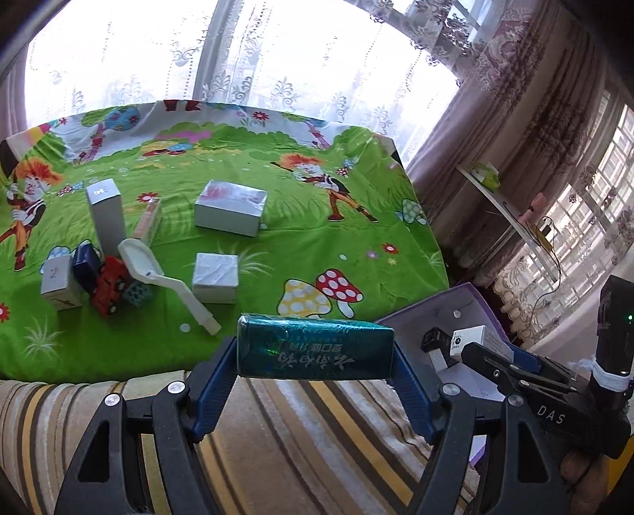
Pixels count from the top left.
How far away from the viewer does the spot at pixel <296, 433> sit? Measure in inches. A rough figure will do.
5

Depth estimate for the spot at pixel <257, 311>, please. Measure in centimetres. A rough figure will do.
25

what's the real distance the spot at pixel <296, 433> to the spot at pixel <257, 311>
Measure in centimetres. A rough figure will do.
14

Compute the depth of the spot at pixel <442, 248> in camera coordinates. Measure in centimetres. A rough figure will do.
167

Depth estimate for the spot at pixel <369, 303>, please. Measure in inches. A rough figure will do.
12

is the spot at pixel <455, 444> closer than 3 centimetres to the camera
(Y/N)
N

